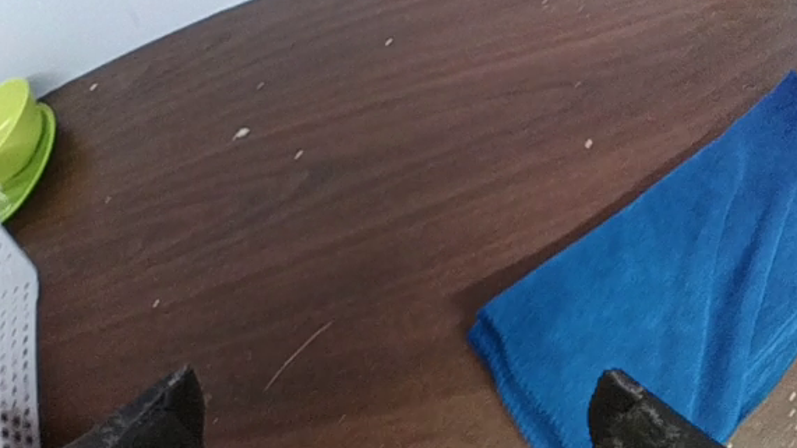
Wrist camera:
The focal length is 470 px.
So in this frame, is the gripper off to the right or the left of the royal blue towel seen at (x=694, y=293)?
left
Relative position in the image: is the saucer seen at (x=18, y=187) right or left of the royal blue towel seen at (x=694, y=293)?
left
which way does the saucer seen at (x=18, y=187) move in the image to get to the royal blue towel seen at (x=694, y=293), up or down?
down
